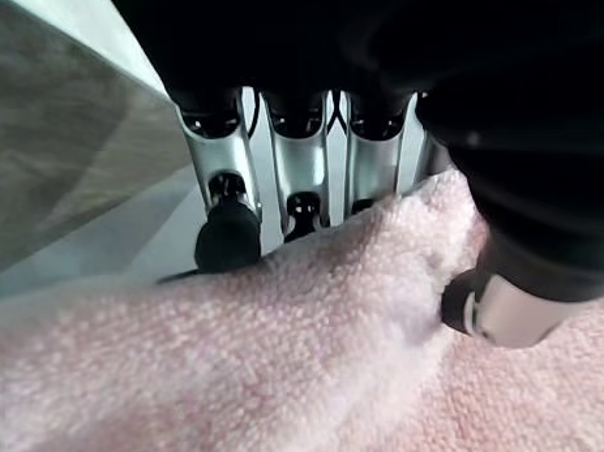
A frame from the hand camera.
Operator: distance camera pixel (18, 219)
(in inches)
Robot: ~7.4 in
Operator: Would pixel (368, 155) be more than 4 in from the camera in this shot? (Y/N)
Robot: Y
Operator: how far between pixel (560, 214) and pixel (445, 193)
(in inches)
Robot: ~2.6 in
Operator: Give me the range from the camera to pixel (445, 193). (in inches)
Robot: ~5.0 in
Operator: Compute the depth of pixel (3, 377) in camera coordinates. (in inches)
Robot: ~5.3 in
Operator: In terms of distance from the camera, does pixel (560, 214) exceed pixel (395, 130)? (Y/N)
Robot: N
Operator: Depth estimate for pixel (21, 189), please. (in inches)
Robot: ~6.8 in
